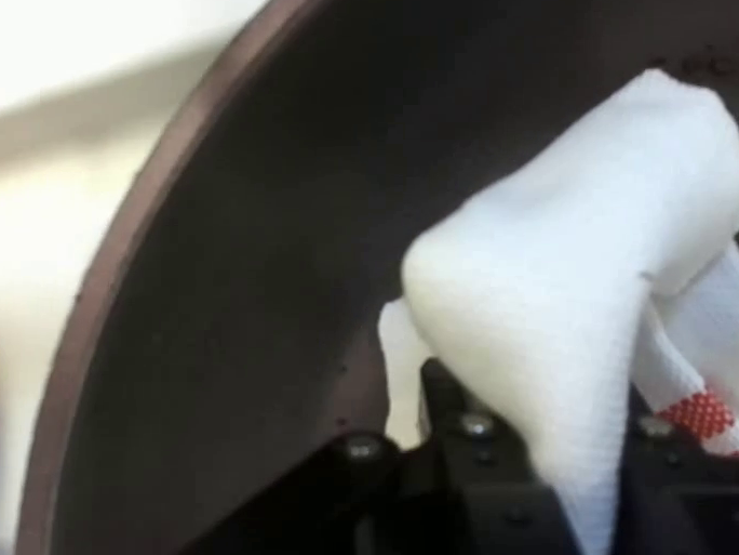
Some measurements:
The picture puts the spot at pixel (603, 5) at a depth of 169 millimetres.
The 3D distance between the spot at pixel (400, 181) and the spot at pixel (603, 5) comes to 57 millimetres.
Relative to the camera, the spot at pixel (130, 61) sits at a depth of 186 millimetres.
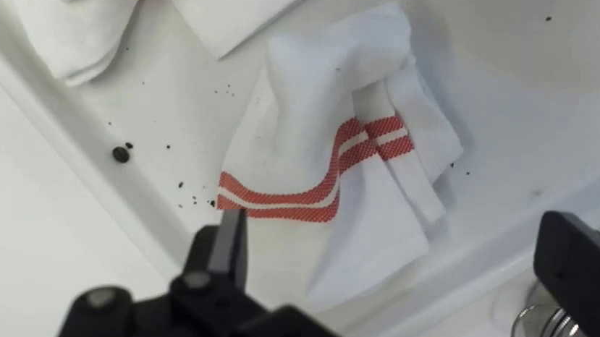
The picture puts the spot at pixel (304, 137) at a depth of 263 millimetres.
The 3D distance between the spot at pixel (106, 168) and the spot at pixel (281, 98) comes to 125 millimetres.
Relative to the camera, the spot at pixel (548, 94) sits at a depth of 314 millimetres.
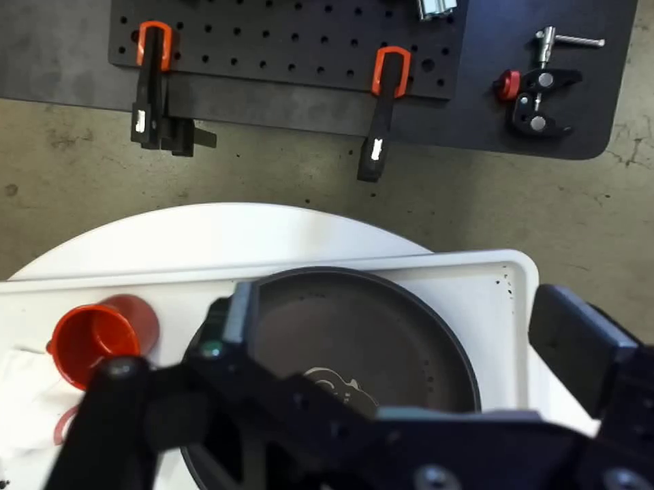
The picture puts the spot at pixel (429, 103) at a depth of 462 millimetres.
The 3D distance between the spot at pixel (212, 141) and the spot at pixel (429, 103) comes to 285 millimetres.
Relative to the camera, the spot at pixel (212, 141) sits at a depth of 621 millimetres.
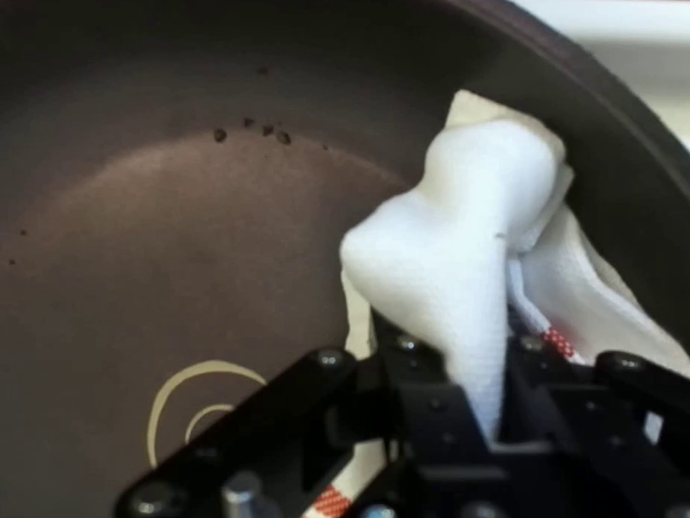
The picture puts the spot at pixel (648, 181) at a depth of 124 millimetres.
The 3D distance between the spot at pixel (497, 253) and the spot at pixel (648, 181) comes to 36 millimetres.
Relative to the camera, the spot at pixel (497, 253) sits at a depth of 128 millimetres.
